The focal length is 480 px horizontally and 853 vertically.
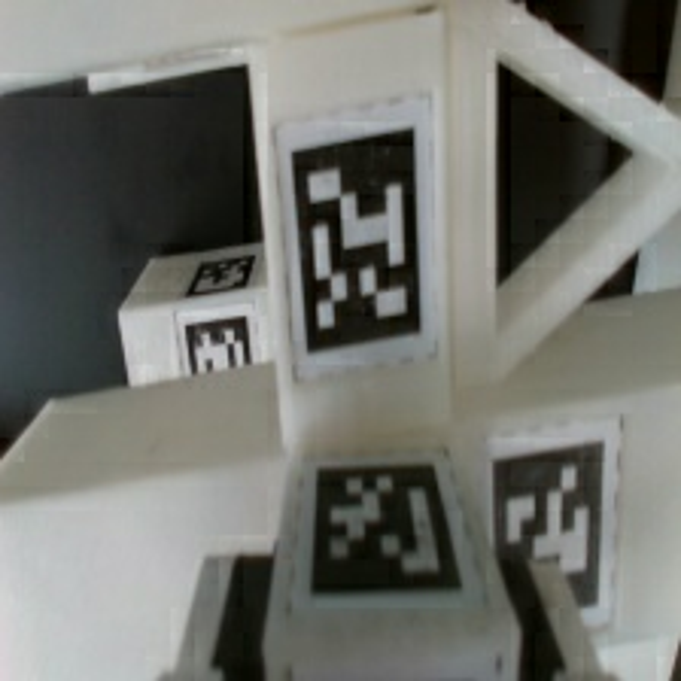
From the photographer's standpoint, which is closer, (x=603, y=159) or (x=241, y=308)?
(x=241, y=308)

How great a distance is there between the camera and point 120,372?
7.43 inches

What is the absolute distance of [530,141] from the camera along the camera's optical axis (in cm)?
17.6

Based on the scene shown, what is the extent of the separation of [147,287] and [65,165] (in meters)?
0.052

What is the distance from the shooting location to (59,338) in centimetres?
18.5

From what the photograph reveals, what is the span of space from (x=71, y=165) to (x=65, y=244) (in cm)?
1.7

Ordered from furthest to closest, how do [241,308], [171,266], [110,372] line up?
[110,372]
[171,266]
[241,308]

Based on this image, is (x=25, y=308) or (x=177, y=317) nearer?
(x=177, y=317)

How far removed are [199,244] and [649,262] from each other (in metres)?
0.167

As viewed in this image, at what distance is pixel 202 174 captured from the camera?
0.576 ft

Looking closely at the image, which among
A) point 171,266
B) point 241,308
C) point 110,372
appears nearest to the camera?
point 241,308

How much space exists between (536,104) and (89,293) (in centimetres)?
17.0

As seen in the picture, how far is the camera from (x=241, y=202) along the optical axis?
0.178 m

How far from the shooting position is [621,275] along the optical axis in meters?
0.186

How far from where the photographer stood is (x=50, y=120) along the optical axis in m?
0.172

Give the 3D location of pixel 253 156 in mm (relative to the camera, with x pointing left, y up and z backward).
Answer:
(34, 37, -176)

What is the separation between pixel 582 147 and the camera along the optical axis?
176 mm

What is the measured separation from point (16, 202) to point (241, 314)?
0.099 m

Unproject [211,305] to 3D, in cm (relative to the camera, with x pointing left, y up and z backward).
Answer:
(4.0, 0.5, -14.3)

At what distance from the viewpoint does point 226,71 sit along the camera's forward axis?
0.171 metres

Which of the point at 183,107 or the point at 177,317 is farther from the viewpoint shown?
the point at 183,107

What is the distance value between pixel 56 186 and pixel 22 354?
0.041 metres

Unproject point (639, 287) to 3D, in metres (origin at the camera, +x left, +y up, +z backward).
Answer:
(-0.111, 0.010, -0.182)
